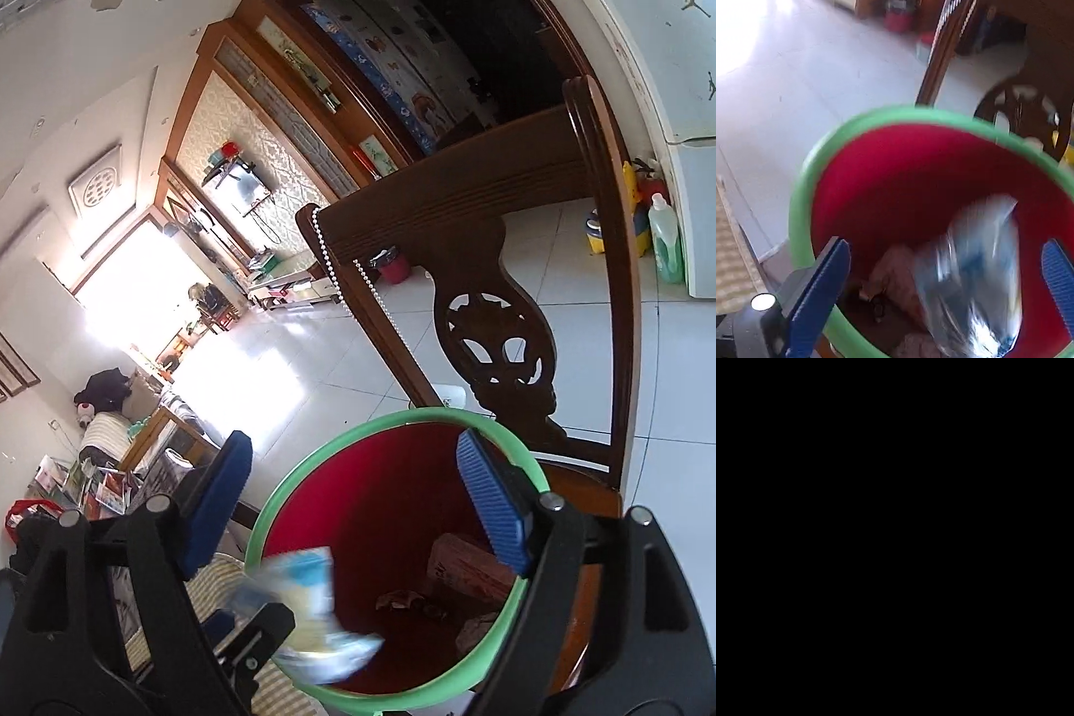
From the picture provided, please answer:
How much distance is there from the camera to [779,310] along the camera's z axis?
7.4 cm

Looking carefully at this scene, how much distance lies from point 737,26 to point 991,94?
7.728 feet

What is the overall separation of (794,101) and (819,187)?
4.725 feet

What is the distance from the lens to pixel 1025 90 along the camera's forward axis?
1.397ft

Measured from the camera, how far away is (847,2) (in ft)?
7.780

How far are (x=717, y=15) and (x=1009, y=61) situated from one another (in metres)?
2.662

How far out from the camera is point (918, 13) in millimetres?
2299

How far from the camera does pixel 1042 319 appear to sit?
0.226m

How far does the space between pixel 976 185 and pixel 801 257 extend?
0.208 m

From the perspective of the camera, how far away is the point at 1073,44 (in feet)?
1.126

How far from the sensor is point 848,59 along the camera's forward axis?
1.863 meters

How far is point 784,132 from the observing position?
1.345 metres

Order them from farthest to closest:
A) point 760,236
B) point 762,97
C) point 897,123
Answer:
point 762,97 → point 760,236 → point 897,123

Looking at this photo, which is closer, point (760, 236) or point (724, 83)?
point (760, 236)

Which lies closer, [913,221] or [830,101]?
[913,221]

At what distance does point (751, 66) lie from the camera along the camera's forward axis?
1650 millimetres

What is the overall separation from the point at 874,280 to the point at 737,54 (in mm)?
1943

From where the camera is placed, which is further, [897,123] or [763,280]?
[897,123]

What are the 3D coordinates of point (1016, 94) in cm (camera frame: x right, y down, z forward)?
(18.8, -13.3, 43.8)

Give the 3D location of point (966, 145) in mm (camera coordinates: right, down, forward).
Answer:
(70, -32, 291)

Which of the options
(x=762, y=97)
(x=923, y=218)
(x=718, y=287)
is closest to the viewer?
(x=718, y=287)

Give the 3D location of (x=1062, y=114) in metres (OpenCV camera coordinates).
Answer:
(0.249, -0.097, 0.401)

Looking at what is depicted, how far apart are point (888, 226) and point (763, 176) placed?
0.961 metres
